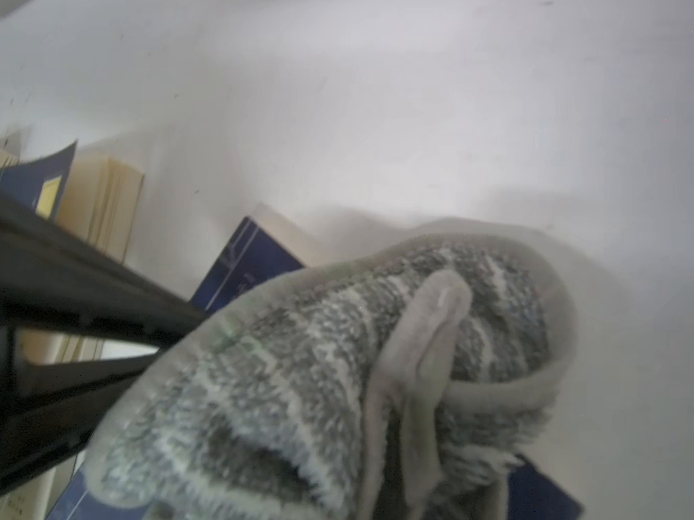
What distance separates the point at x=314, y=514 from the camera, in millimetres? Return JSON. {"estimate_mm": 71}
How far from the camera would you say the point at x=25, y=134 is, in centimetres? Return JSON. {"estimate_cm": 25.2}
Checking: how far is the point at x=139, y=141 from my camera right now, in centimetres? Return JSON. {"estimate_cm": 19.4}
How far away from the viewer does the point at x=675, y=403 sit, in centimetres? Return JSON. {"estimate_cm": 8.7}
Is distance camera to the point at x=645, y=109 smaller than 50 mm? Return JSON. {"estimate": false}
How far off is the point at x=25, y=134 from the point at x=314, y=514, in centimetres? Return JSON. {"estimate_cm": 32.2}
